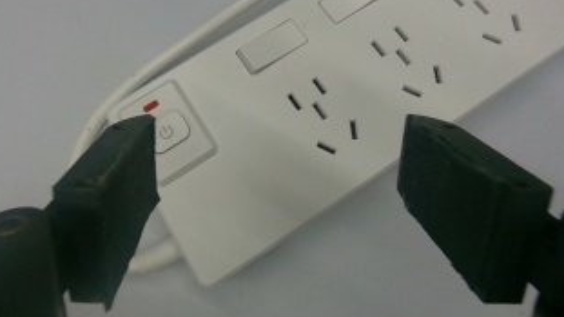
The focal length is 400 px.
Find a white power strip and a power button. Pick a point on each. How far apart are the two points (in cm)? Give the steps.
White power strip: pixel (450, 11), depth: about 17.2 cm
Power button: pixel (171, 129), depth: about 16.2 cm
Difference across the image: about 13.1 cm
Depth difference = 17.2 - 16.2 = 1.0 cm
Distance = sqrt(difference across the image^2 + depth difference^2) = sqrt(13.1^2 + 1.0^2) = 13.1 cm
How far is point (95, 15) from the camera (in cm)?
21.1
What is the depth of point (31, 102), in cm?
19.8
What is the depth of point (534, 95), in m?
0.185
